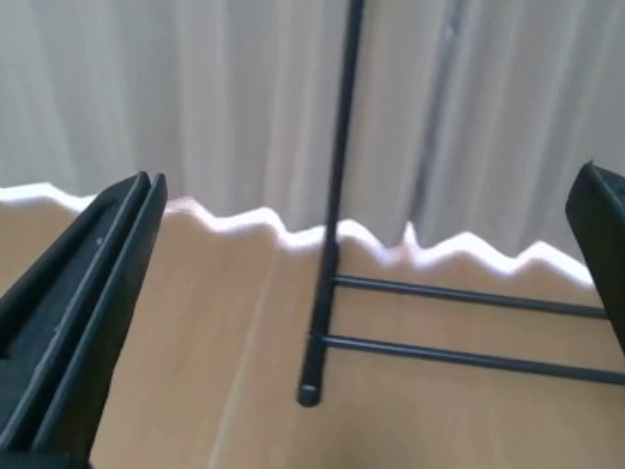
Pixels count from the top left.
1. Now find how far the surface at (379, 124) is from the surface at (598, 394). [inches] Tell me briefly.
Best guess: 24.4 inches.
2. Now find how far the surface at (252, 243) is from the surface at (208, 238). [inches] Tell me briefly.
Best guess: 3.8 inches.
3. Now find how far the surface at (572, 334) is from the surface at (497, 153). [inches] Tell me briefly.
Best guess: 14.7 inches.
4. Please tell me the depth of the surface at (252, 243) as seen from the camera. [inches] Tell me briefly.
Depth: 47.8 inches.
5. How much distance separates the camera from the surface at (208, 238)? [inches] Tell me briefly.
47.9 inches from the camera.
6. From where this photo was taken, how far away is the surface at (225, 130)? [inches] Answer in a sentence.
I'd estimate 43.8 inches.
